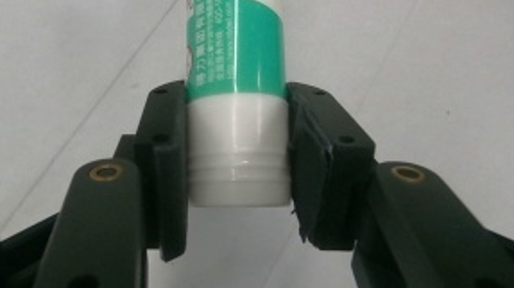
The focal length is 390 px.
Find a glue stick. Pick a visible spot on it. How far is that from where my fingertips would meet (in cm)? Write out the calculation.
Where the fingertips would meet: pixel (226, 135), depth ≈ 10.8 cm
Glue stick: pixel (237, 70), depth ≈ 8.3 cm
Ahead = object depth - fingertip depth = 8.3 - 10.8 = -2.5 cm
Right of the fingertips ≈ 0.1 cm
Down from the fingertips ≈ -1.3 cm
Straight-line distance = √(ahead² + right² + down²) = √((-2.5)² + 0.1² + (-1.3)²) = 2.8 cm
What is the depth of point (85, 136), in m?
0.152
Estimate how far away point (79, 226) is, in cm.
6.0
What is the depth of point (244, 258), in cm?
14.5
